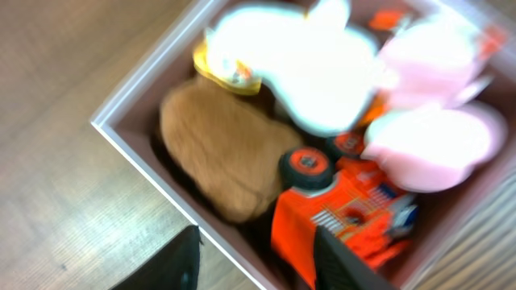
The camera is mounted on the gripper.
[INFO] the white toy at (276, 44) offset from fingertips: Right 1.2 cm, then up 5.7 cm, then forward 10.6 cm.
